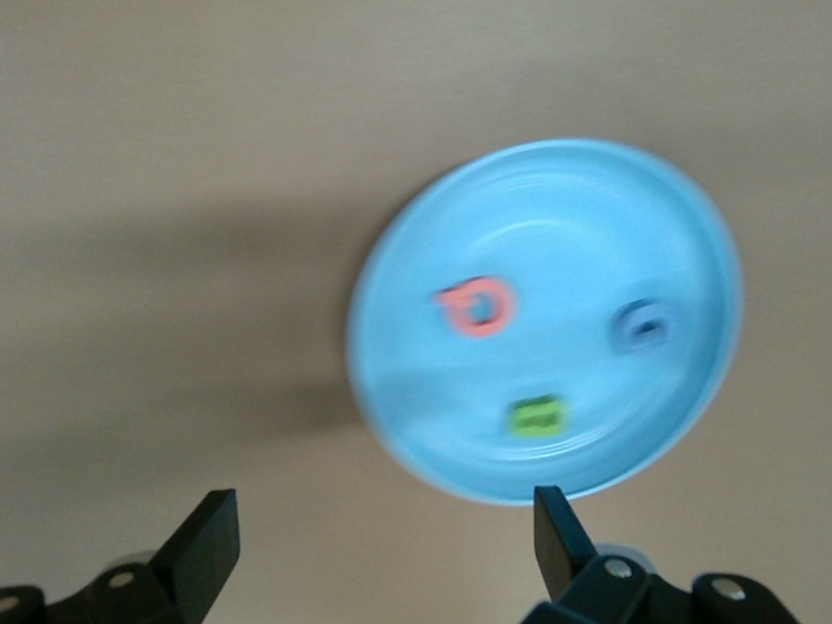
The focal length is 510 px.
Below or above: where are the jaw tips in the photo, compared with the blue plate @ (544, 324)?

below

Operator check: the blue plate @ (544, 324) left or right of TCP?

right

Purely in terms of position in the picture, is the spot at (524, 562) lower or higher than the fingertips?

lower

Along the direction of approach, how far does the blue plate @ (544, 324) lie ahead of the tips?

around 0.115 meters

